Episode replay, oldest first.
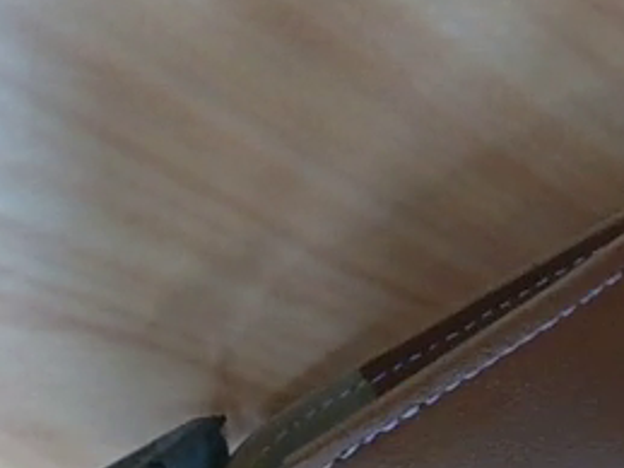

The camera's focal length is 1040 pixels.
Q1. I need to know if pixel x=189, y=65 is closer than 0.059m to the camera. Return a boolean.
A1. False

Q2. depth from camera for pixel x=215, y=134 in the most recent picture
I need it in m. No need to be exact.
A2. 0.14m.

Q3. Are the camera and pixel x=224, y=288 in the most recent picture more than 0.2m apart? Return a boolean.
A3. False

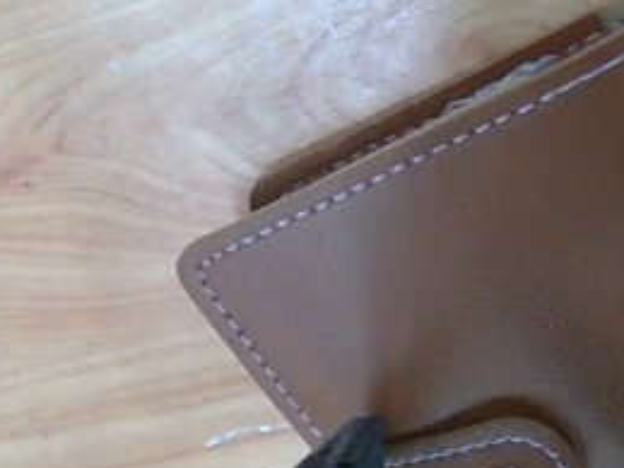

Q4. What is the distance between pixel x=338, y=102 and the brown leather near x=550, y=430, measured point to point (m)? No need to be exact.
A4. 0.06m.

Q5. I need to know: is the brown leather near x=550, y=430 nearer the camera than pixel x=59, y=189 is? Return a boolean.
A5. True

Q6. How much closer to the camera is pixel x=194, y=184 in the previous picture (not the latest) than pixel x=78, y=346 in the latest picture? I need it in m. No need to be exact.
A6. 0.04m.

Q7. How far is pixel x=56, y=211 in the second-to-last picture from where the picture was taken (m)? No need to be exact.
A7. 0.14m.

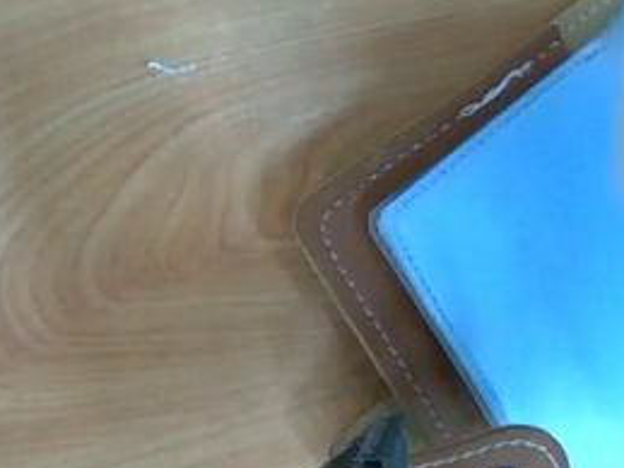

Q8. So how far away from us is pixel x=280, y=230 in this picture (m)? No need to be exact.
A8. 0.18m.

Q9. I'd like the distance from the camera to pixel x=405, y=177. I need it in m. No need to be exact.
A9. 0.17m.

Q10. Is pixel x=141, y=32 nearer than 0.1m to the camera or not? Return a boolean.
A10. False

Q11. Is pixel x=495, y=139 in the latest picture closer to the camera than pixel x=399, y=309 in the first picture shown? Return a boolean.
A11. False

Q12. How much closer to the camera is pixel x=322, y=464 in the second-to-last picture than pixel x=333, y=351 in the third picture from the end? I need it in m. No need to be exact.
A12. 0.03m.

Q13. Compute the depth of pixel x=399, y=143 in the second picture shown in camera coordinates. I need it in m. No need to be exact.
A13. 0.14m.

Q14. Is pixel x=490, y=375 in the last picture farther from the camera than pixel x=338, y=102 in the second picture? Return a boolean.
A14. True

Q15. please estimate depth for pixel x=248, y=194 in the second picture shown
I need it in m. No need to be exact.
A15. 0.16m.

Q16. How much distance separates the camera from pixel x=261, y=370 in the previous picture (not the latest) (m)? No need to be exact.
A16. 0.15m.

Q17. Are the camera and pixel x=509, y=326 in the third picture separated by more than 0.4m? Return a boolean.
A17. False

